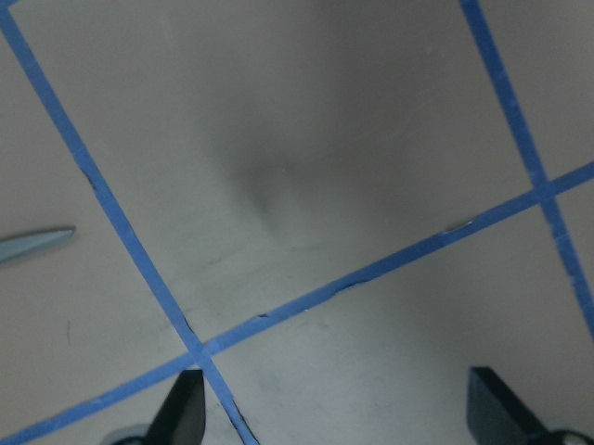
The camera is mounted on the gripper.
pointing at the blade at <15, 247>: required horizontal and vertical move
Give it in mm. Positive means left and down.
[+179, -34]
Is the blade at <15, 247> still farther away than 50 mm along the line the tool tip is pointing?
Yep
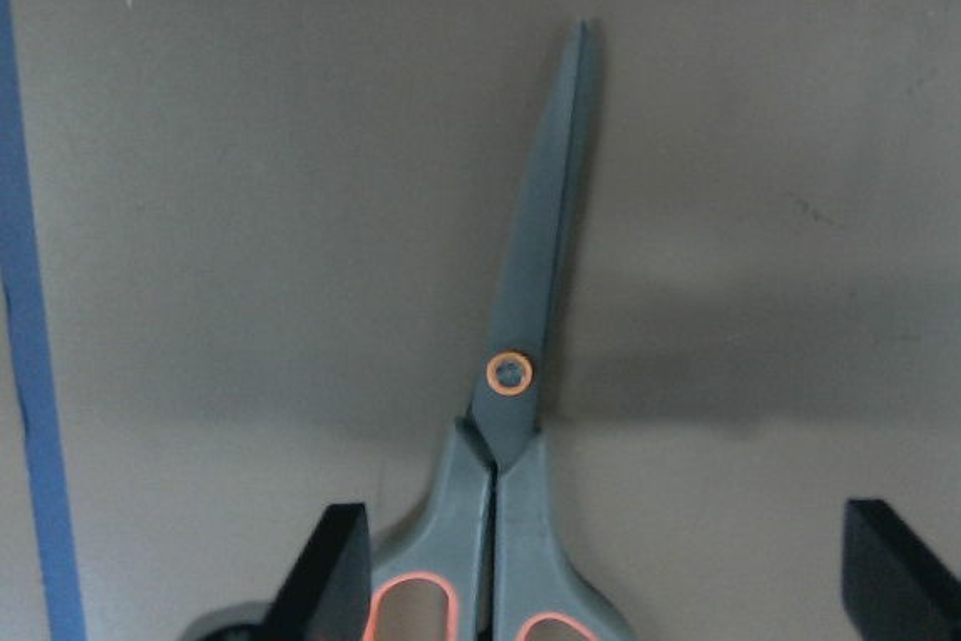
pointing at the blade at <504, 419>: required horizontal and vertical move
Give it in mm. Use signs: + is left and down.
[+21, -12]
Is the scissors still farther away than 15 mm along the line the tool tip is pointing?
Yep
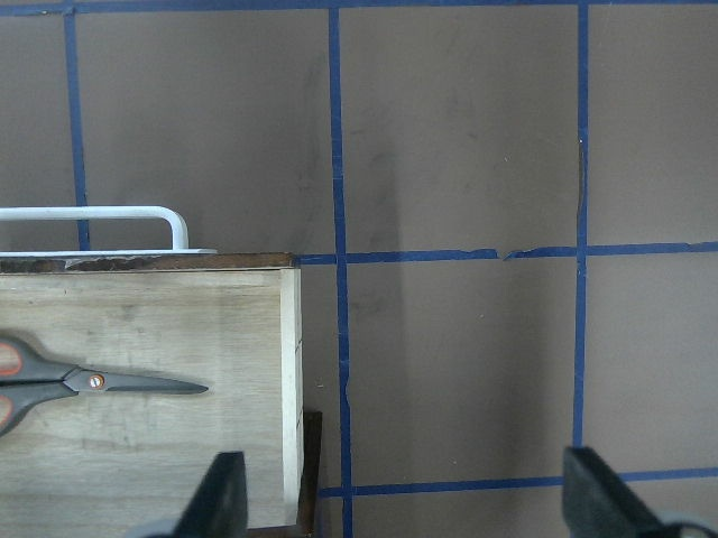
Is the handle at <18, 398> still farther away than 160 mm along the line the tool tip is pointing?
Yep
